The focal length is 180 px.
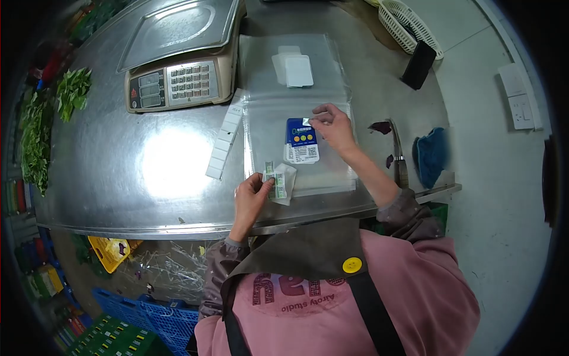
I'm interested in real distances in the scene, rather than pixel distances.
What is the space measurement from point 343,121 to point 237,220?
10.97 inches

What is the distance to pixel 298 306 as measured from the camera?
0.169 metres

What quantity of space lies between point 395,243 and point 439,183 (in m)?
0.441

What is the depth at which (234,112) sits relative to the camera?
0.407 meters

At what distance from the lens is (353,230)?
0.241 m

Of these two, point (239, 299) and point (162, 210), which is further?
point (162, 210)

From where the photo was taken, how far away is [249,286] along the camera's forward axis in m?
0.217

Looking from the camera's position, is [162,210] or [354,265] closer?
[354,265]

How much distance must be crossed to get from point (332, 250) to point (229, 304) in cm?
16.4

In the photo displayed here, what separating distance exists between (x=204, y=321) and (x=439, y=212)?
0.826m

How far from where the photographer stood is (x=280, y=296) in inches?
7.33

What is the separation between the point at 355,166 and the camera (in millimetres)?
321

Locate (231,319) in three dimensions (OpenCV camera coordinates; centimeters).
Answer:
(-6.3, 18.6, 18.7)

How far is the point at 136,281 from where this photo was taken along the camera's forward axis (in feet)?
4.001

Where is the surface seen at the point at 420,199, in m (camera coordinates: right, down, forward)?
(0.414, 0.050, 0.409)

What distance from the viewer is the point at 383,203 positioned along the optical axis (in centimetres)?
31.6

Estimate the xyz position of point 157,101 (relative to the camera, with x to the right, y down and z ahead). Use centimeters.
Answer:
(-31.3, -20.8, 35.7)

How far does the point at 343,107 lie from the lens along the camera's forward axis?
0.399 meters

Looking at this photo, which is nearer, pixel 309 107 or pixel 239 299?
pixel 239 299

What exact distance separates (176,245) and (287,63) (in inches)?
55.12

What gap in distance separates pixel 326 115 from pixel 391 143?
0.222 m
